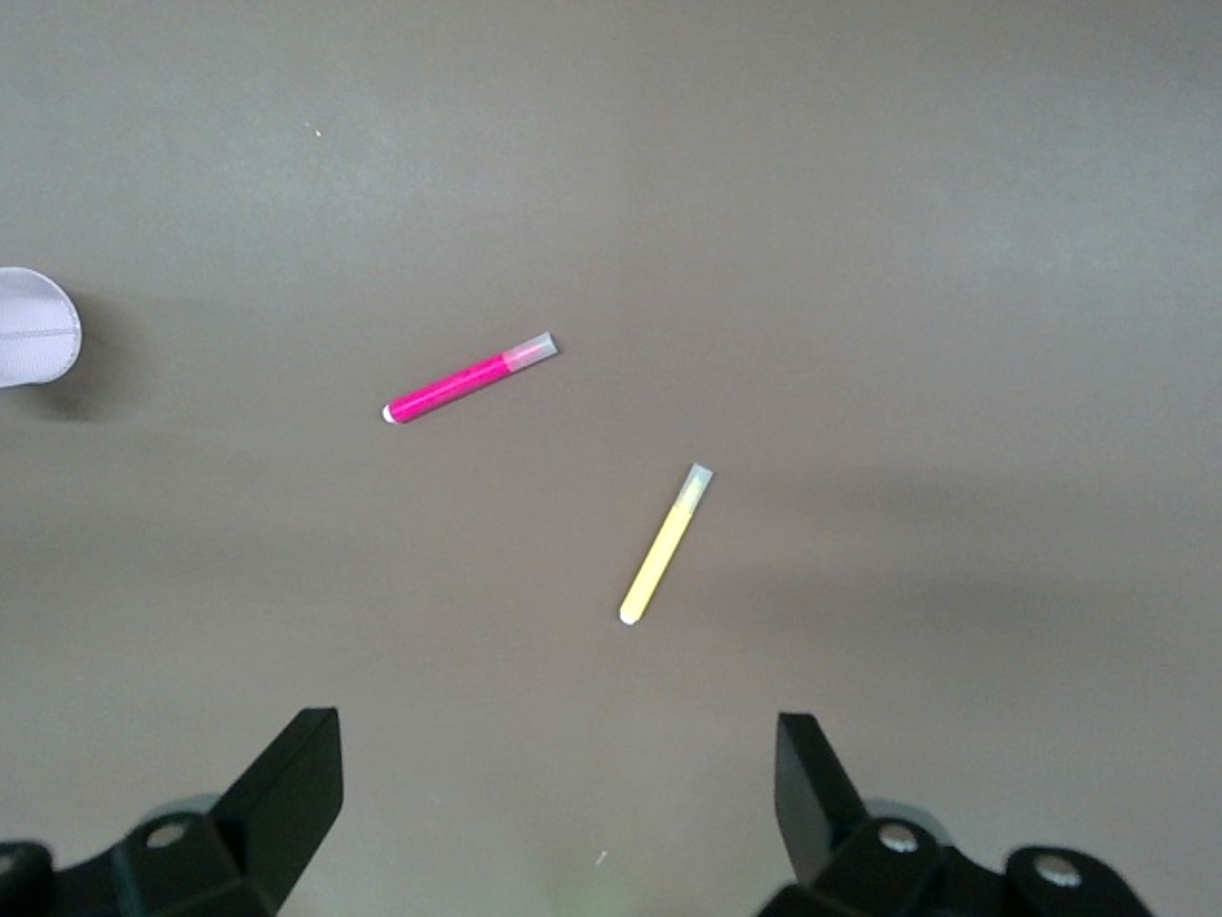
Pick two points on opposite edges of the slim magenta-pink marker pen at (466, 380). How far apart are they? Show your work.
Actual span ≈ 13.3 cm
Edge pixels: (384, 417), (553, 341)
Span in pixels = √((553 − 384)² + (417 − 341)²) = 185 px
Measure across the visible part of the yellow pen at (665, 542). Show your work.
Actual span ≈ 13.5 cm
Edge pixels: (625, 623), (704, 466)
Span in pixels = √((704 − 625)² + (623 − 466)²) = 176 px
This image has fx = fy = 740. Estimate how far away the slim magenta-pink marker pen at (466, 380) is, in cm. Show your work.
Distance = focal length × actual span / span in pixels = 740 × 13.3 / 185 = 53.2 cm
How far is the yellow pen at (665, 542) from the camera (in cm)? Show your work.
Distance = focal length × actual span / span in pixels = 740 × 13.5 / 176 = 56.8 cm
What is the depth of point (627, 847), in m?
0.616
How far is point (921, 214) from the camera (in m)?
0.499
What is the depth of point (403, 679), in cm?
58.7
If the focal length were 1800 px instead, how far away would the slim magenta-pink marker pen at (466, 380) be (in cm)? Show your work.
Distance = focal length × actual span / span in pixels = 1800 × 13.3 / 185 = 129.4 cm
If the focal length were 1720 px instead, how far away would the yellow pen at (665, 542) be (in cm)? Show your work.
Distance = focal length × actual span / span in pixels = 1720 × 13.5 / 176 = 131.9 cm
